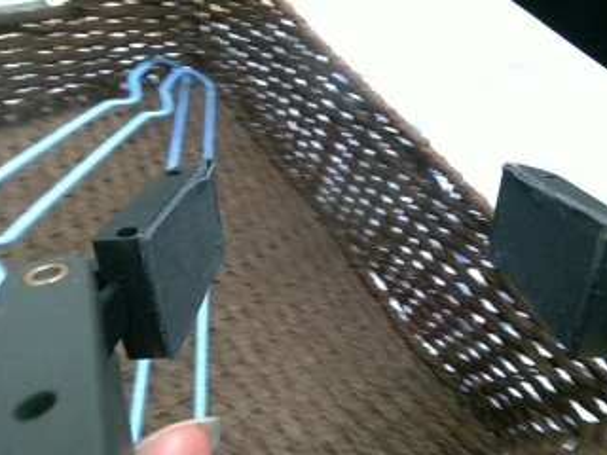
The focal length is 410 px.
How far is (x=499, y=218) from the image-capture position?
10.8 centimetres

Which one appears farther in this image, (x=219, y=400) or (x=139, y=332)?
(x=219, y=400)

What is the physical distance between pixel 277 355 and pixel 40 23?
0.26m

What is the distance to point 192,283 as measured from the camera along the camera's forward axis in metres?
0.10

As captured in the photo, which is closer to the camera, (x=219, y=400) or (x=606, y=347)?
(x=606, y=347)

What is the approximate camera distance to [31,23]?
270mm

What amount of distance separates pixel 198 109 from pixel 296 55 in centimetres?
12.5

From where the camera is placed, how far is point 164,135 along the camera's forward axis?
12.46 inches

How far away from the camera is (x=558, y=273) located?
3.34 inches

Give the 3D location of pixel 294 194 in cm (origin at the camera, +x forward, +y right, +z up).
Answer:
(31.0, -0.6, 2.5)

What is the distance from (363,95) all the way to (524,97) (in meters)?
0.35

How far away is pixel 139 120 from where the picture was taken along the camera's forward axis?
12.58 inches

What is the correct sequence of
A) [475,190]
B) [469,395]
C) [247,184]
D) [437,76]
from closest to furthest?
[475,190]
[469,395]
[247,184]
[437,76]

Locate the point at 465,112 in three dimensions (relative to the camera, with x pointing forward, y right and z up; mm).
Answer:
(421, 171, 121)

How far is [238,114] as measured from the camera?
339 mm

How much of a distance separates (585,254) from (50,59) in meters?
0.34

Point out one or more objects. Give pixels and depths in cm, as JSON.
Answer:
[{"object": "basket", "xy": [387, 218], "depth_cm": 23.6}]

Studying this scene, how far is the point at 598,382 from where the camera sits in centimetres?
16.3
